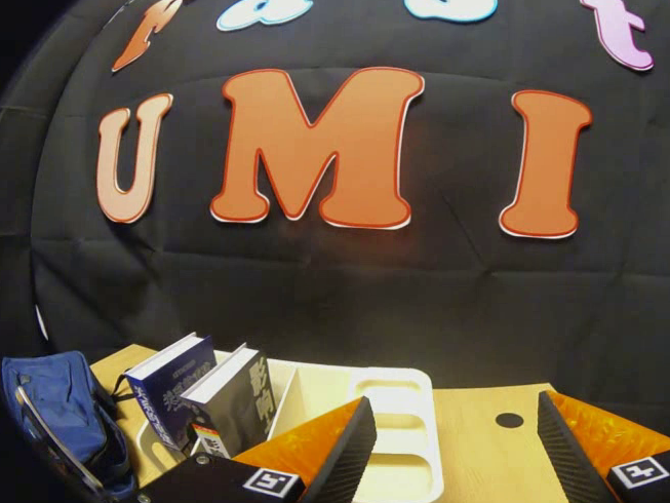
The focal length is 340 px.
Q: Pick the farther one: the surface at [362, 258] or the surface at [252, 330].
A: surface at [252, 330]
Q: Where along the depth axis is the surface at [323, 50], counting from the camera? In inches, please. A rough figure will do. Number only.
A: 19
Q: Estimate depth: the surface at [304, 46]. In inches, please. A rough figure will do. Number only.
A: 20
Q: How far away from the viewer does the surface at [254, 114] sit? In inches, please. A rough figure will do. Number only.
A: 20
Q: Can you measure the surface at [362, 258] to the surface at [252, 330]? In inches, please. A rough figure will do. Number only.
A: 11
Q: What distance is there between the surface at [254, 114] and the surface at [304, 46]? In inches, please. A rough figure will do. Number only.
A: 7
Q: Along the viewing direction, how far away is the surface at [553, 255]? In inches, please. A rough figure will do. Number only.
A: 19
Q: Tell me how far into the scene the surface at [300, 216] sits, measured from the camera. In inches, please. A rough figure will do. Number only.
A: 21
